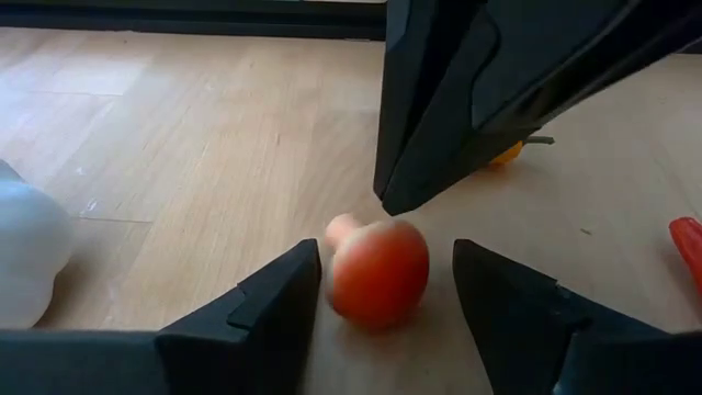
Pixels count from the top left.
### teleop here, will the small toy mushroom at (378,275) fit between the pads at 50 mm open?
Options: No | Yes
Yes

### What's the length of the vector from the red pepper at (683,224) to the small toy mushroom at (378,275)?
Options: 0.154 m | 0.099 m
0.099 m

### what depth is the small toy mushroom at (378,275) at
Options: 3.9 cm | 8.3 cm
8.3 cm

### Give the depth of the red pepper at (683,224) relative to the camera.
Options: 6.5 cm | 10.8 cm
10.8 cm

